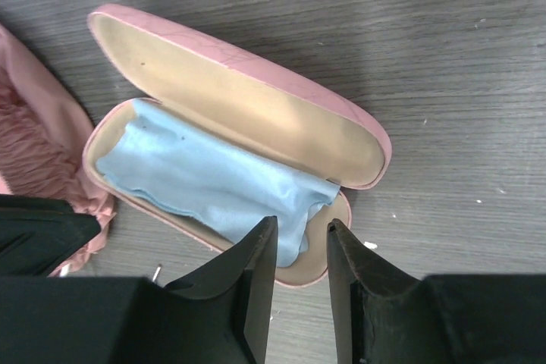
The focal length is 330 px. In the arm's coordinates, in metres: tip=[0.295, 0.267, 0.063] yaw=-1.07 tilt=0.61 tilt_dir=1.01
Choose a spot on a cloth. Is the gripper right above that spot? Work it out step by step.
Cloth: pixel (200, 182)
Going straight down, the gripper lands at: (320, 199)
Error right in the image ≈ -0.069 m
Error up in the image ≈ 0.006 m
Image right, in the arm's axes = (cos(yaw), sin(yaw)) = (cos(-1.07), sin(-1.07)) = (0.480, -0.877)
Image up, in the arm's axes = (-sin(yaw), cos(yaw)) = (0.877, 0.480)
Move = error right · image right + error up · image up = -0.069 · (0.480, -0.877) + 0.006 · (0.877, 0.480) = (-0.028, 0.063) m
Target = tip + move = (0.295, 0.267) + (-0.028, 0.063) = (0.267, 0.330) m
Distance to move = √((-0.028)² + 0.063²) = 0.069 m
Lined up (within 0.02 m)? 0.069 ≥ 0.02, so no
